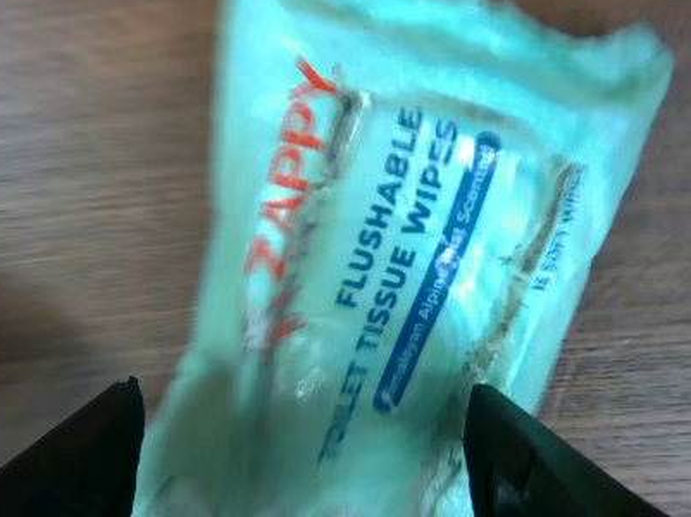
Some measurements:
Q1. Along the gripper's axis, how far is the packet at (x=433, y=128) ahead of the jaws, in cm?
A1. Around 1.0 centimetres

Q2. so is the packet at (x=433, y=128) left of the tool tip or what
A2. Nope

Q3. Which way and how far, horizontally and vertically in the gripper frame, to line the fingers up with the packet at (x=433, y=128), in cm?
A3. Right: 2.0 centimetres, up: 4.7 centimetres

